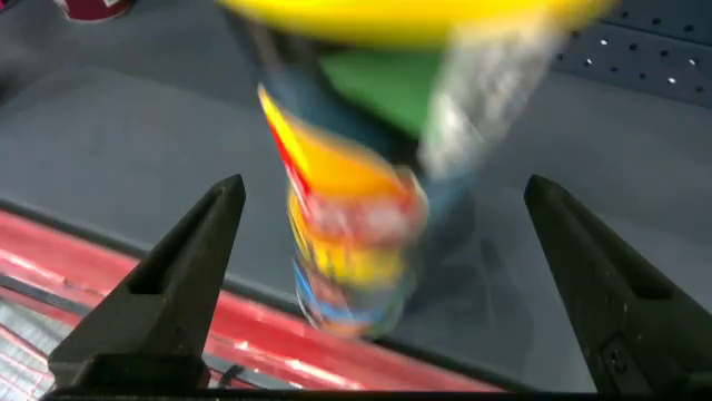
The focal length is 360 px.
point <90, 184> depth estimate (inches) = 9.9
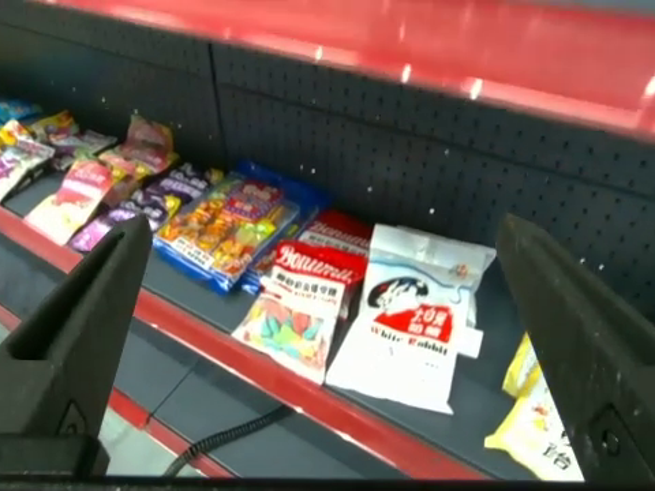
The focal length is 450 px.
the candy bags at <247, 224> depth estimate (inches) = 25.9
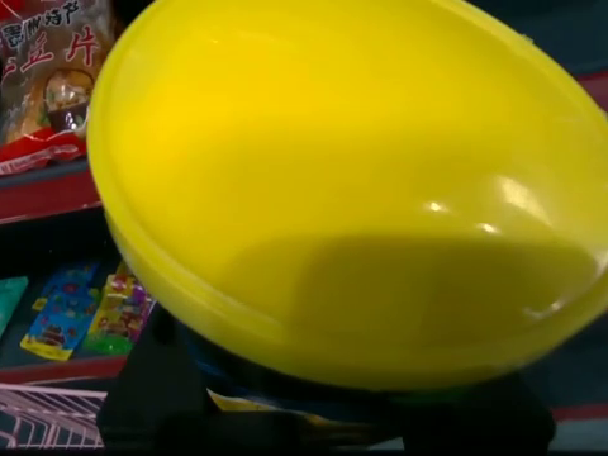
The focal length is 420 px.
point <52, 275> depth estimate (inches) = 33.2
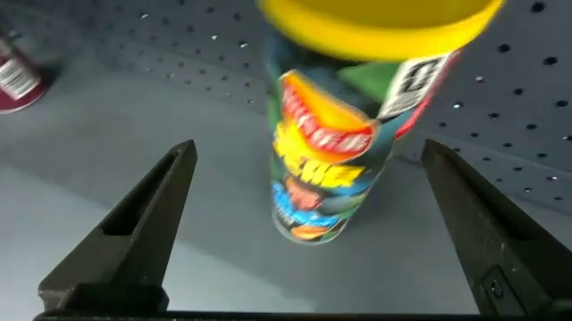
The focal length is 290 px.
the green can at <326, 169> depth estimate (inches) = 5.2
